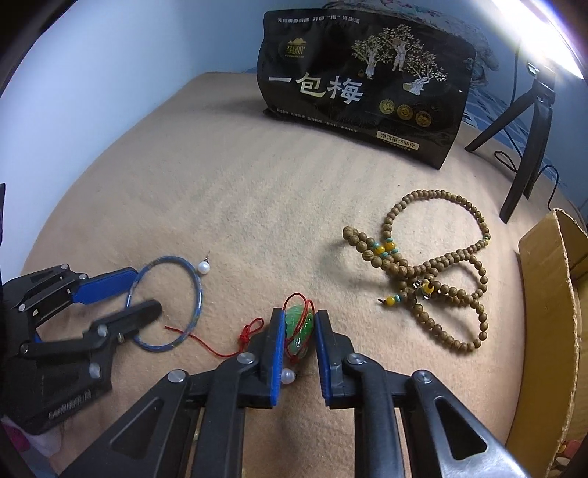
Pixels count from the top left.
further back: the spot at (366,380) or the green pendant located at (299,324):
the green pendant located at (299,324)
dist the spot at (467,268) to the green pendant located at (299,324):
13.6 cm
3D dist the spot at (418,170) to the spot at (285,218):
14.9 cm
